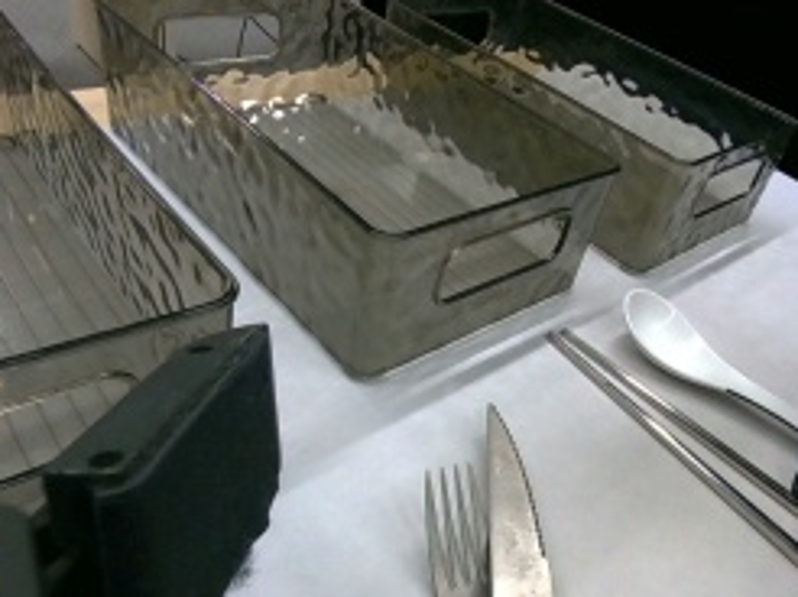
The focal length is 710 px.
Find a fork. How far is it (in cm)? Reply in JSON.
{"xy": [455, 511], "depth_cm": 26.1}
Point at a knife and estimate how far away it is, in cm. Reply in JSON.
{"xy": [523, 579], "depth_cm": 23.2}
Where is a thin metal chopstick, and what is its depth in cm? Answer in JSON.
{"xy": [569, 345], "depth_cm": 35.3}
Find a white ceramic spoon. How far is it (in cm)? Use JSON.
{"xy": [666, 335], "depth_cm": 35.4}
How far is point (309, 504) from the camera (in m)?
0.250
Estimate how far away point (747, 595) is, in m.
0.260
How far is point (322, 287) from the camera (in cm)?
29.4
